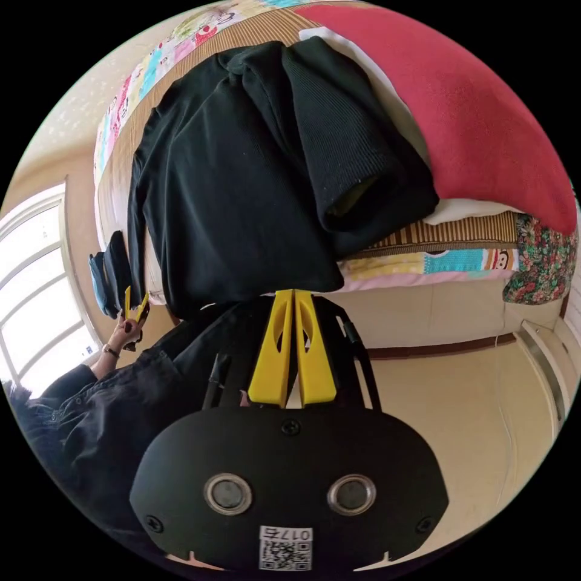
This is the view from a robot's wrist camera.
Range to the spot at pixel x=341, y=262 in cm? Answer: 27.3
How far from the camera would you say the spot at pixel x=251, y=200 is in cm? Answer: 21.8
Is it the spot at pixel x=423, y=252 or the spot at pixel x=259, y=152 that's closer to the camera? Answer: spot at pixel x=259, y=152
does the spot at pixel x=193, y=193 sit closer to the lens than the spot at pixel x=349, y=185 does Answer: nope
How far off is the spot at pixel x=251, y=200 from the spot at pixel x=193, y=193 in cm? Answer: 14.0
